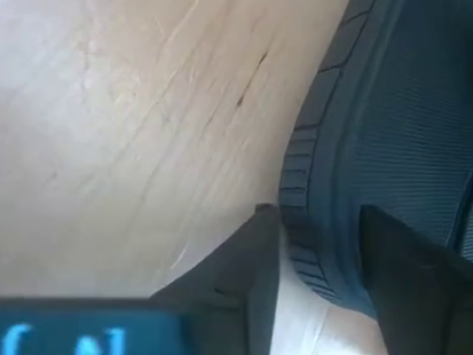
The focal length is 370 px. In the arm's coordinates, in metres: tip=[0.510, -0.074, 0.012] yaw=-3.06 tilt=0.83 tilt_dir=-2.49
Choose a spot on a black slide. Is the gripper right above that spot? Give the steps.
Black slide: pixel (414, 140)
Where the gripper would land: (312, 227)
Offset right in the image ≈ 0.053 m
Offset up in the image ≈ 0.030 m
Image right, in the arm's axes = (cos(yaw), sin(yaw)) = (cos(-3.06), sin(-3.06)) = (-0.997, -0.082)
Image up, in the arm's axes = (-sin(yaw), cos(yaw)) = (0.082, -0.997)
Move = offset right × image right + offset up × image up = 0.053 × (-0.997, -0.082) + 0.030 × (0.082, -0.997) = (-0.050, -0.034) m
Target = tip + move = (0.510, -0.074) + (-0.050, -0.034) = (0.460, -0.108) m
Distance to move = √((-0.050)² + (-0.034)²) = 0.060 m
Lined up (within 0.02 m)? 0.060 ≥ 0.02, so no
